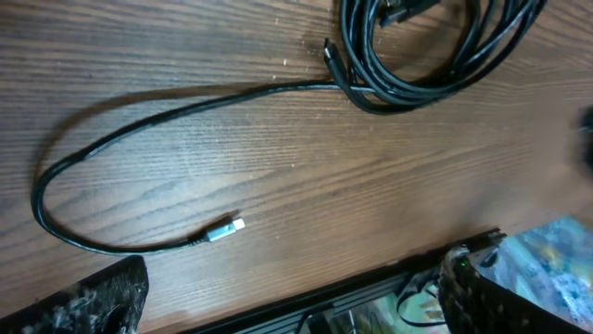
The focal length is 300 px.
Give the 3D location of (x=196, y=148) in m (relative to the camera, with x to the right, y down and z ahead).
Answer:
(-0.061, -0.011, 0.182)

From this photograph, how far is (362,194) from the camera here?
29.0cm

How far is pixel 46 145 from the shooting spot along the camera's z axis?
0.478ft

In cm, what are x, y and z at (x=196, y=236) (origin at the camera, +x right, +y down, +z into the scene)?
(-7.7, 5.2, 23.0)

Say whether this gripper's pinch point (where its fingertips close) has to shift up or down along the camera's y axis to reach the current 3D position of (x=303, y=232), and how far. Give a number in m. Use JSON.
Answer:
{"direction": "down", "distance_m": 0.028}

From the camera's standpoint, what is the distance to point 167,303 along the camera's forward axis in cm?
26.8

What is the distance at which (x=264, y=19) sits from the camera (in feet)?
0.498

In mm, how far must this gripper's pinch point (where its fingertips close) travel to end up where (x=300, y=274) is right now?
259

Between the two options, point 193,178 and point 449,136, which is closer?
point 193,178

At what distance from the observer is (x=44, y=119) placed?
0.453 feet

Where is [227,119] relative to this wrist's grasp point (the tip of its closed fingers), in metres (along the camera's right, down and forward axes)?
(-0.041, -0.062, 0.083)

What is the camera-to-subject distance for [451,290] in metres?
0.089

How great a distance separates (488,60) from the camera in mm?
239

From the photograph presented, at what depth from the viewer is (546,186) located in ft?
1.713

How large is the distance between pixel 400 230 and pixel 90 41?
360 millimetres

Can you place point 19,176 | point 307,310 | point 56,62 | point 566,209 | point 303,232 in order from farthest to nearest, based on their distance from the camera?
1. point 566,209
2. point 307,310
3. point 303,232
4. point 19,176
5. point 56,62

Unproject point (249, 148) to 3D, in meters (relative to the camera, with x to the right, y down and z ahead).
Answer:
(-0.032, -0.012, 0.199)

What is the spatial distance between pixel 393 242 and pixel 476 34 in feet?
0.866

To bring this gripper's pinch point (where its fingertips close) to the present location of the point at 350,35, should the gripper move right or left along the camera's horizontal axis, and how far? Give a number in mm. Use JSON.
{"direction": "right", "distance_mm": 31}

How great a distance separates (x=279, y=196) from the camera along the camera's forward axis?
0.241 metres

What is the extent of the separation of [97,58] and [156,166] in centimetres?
6.6

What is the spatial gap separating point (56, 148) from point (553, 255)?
111.0 cm

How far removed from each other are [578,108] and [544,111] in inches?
3.10

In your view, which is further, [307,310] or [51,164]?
[307,310]

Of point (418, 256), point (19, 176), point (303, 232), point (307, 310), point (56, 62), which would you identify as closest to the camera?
point (56, 62)

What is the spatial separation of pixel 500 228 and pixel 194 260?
569mm

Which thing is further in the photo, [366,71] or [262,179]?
[262,179]
